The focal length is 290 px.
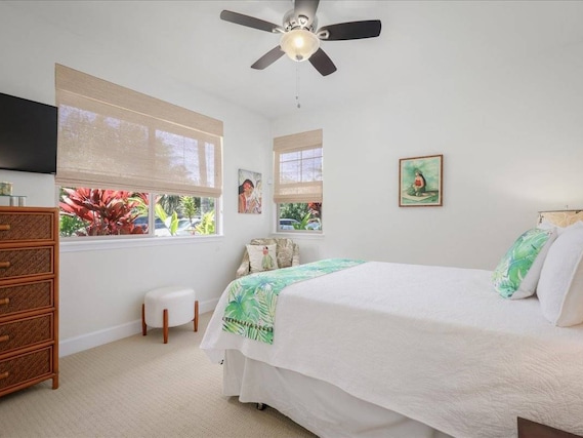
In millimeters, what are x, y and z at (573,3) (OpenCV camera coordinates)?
(2151, -1642, 2224)

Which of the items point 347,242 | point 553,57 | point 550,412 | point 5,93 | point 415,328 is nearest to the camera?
point 550,412

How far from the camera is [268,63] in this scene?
97.5 inches

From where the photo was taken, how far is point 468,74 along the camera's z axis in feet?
10.6

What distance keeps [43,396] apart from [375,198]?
3649 mm

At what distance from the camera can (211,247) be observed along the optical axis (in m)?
3.83

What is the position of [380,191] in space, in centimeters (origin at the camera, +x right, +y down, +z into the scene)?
(116, -36, 380)

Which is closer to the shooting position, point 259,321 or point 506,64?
point 259,321

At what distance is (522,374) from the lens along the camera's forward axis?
1.02 m

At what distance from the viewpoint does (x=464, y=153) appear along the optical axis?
3271 millimetres

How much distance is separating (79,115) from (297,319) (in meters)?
2.66

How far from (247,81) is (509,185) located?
10.2ft

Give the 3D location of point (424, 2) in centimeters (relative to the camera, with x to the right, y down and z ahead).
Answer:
(100, -162, 219)

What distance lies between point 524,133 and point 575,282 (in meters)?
2.59

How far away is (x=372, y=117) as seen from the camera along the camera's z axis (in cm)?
386

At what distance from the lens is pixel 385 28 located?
2479 millimetres

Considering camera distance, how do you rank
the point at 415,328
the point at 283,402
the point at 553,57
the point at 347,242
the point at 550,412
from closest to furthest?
the point at 550,412
the point at 415,328
the point at 283,402
the point at 553,57
the point at 347,242

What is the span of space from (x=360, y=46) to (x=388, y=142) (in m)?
1.32

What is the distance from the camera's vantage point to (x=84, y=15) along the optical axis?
237 centimetres

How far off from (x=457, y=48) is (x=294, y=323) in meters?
2.97

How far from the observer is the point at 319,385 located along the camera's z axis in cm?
153

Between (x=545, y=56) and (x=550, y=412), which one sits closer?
(x=550, y=412)
